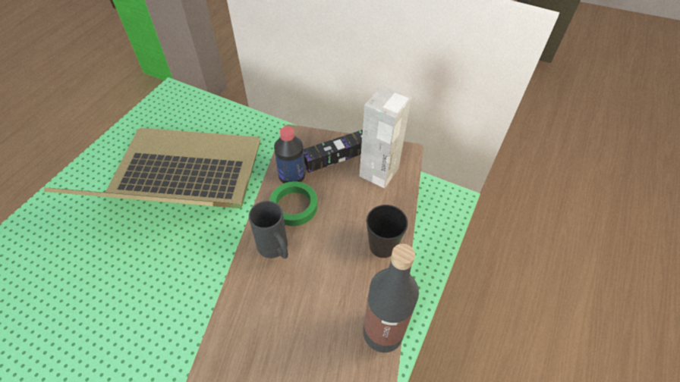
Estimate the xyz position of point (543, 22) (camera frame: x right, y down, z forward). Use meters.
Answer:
(0.459, -0.380, 1.001)

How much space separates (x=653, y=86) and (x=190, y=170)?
2.39 m

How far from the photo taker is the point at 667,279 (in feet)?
5.40

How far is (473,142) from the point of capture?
135.2 cm

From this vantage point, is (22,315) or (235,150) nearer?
(22,315)

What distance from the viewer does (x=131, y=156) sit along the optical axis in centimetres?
106.4

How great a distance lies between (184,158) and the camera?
106.2 centimetres

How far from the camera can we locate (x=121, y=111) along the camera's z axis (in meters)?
2.14

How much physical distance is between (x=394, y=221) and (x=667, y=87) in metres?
2.19

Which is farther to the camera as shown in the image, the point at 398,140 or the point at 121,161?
the point at 121,161

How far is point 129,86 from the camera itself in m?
2.25

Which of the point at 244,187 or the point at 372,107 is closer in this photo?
the point at 372,107

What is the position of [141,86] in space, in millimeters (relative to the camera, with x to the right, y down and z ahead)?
(-1007, -529, 2255)

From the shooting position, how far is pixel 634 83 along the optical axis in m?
2.31

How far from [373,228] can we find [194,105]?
0.61 m

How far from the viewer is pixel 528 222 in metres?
1.79

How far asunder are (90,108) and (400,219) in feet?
6.22
